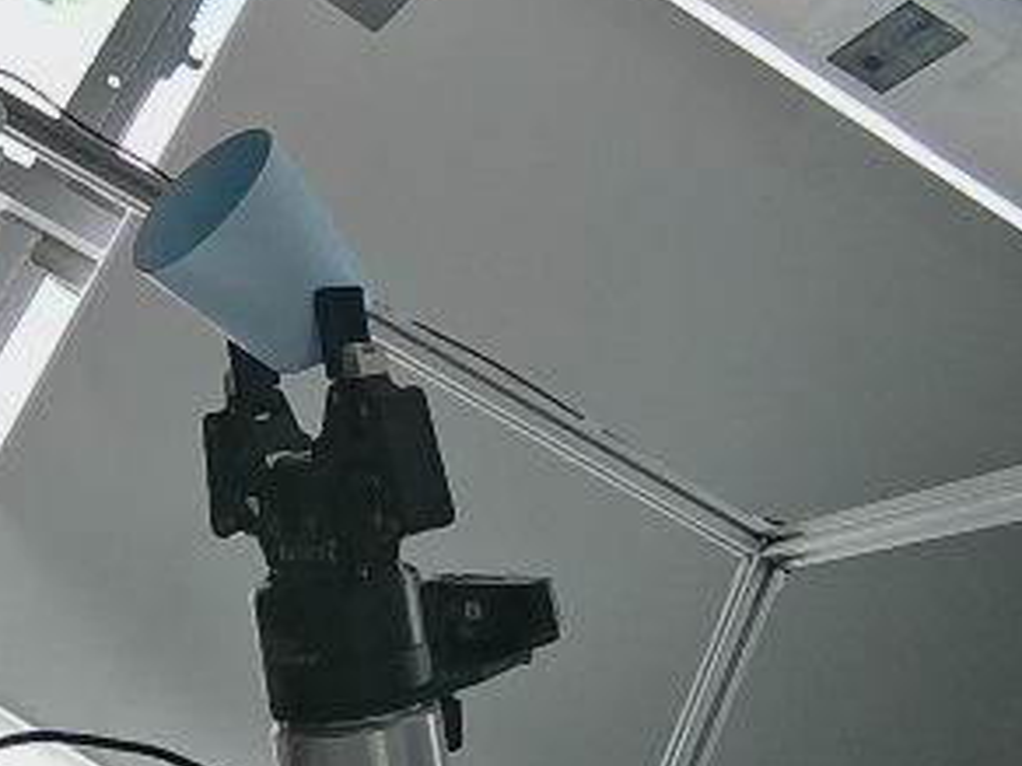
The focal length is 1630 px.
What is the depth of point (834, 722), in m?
2.90
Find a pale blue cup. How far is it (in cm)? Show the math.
Pixel: (239, 239)
Edges: (211, 315), (308, 187)
Apparent size = √((308 − 211)² + (315 − 187)²) = 161 px
True size ≈ 7.0 cm
Distance from the camera = focal length × true size ÷ apparent size = 1630 × 7.0 ÷ 161 = 70.9 cm
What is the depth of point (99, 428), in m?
2.62
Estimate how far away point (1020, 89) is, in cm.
267.8
